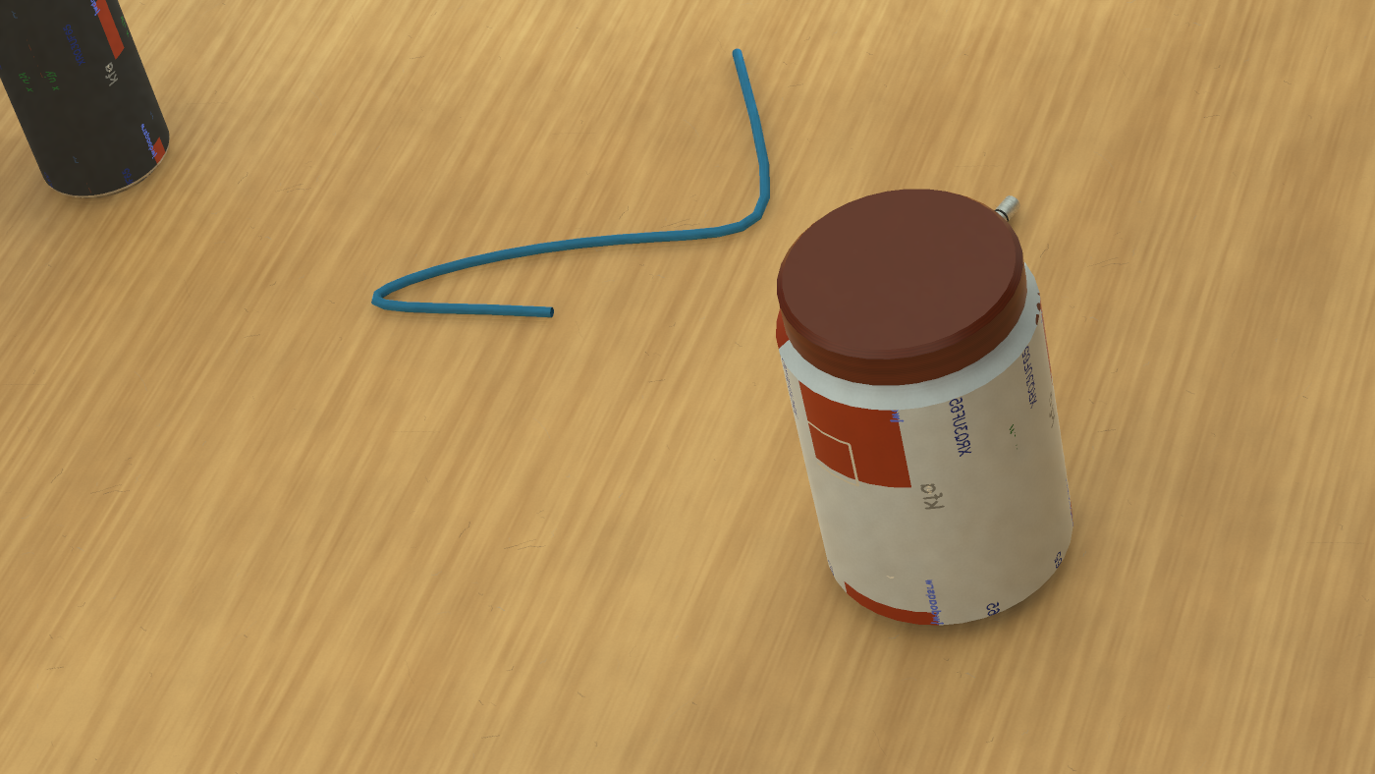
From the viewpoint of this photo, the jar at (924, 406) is 933 mm away.
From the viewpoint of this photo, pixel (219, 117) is 1273 mm away.
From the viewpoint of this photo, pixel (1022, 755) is 966 mm away.
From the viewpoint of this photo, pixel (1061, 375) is 1079 mm away.
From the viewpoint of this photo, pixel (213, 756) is 1027 mm away.
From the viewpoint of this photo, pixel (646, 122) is 1219 mm away.
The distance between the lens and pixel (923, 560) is 981 mm.
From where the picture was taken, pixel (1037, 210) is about 1141 mm away.
